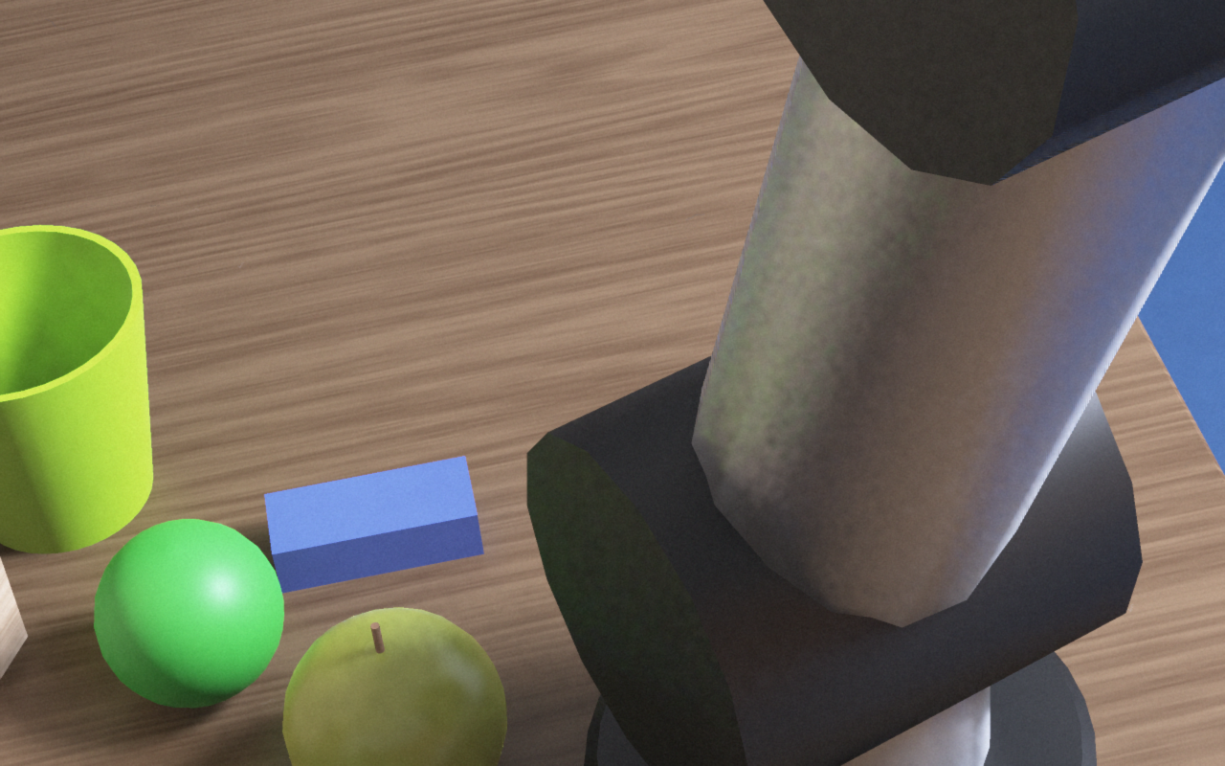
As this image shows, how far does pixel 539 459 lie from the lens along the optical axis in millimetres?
694

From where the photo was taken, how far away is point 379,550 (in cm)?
86.3

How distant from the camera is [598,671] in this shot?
0.73 m

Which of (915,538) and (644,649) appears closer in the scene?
(915,538)

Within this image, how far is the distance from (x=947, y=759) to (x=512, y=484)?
0.731 ft

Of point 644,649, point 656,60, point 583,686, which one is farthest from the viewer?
point 656,60

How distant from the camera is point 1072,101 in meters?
0.40

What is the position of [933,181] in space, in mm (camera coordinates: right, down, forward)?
(57, -36, 490)

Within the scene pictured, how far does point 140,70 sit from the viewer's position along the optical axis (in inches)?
42.68

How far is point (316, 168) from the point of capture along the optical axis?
1.03 m

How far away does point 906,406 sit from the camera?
0.56m

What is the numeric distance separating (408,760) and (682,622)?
140 mm

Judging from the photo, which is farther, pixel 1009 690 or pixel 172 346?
pixel 172 346

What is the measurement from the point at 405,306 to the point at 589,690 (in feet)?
0.64

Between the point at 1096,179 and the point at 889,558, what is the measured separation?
16.1 cm

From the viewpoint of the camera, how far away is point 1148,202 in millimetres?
493

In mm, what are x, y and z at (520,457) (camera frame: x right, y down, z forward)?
(-30, 24, 904)
